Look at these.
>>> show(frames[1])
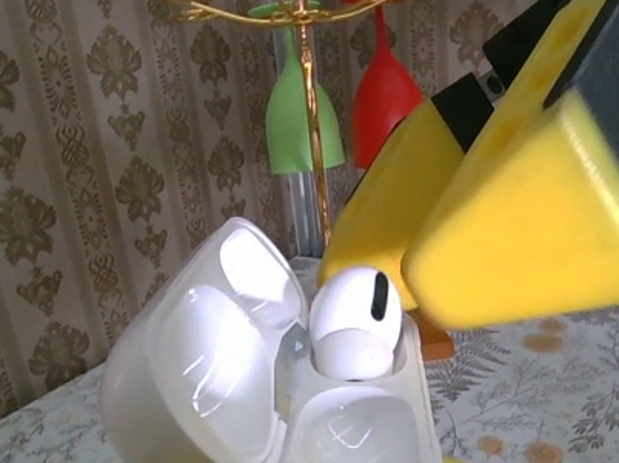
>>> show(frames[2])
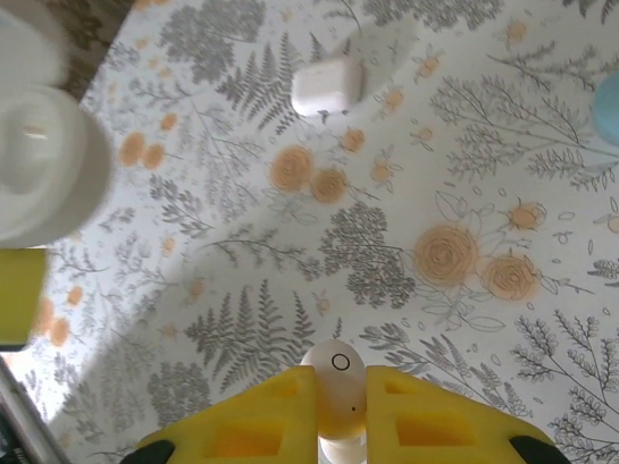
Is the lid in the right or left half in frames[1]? left
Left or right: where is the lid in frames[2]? left
